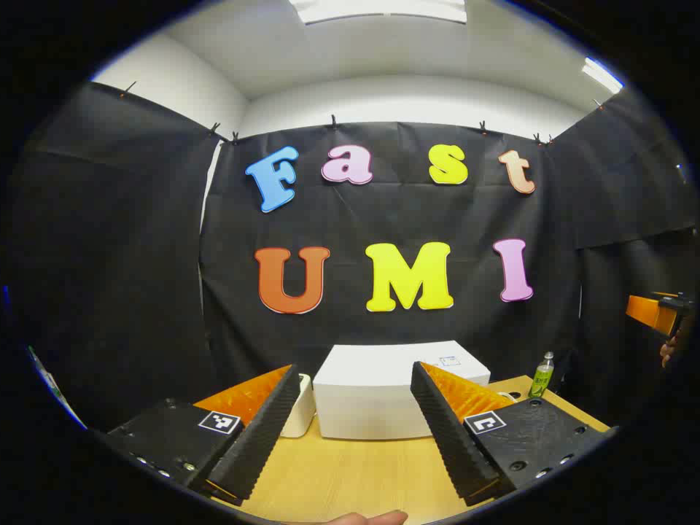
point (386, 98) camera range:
1052 mm.
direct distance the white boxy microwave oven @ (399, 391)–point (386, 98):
1560 mm.
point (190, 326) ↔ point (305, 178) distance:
858 mm.
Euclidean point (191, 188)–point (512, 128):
1636 mm.
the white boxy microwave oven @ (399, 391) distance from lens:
393 mm.
